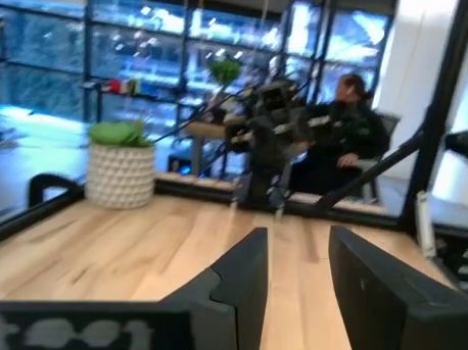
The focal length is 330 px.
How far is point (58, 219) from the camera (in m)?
0.583
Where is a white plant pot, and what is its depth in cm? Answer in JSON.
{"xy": [121, 165], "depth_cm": 64.7}
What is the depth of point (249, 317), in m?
0.066
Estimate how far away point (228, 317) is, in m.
0.046
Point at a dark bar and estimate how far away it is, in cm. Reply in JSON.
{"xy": [434, 125], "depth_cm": 75.0}
